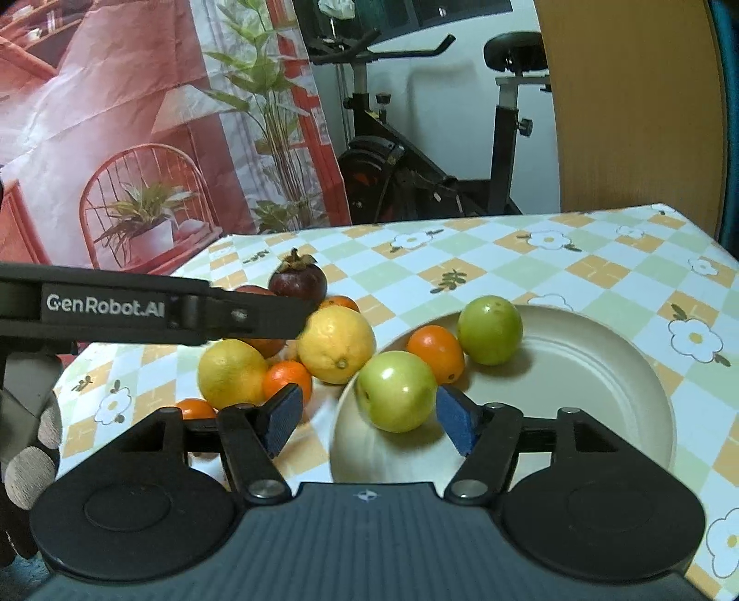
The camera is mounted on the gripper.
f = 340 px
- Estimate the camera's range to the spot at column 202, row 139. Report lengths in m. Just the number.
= 0.853
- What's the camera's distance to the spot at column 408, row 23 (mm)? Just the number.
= 1130
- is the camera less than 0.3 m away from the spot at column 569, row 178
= No
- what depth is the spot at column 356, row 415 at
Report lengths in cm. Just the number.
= 19.8
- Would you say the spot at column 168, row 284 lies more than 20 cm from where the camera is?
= No
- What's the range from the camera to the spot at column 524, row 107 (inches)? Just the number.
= 37.0
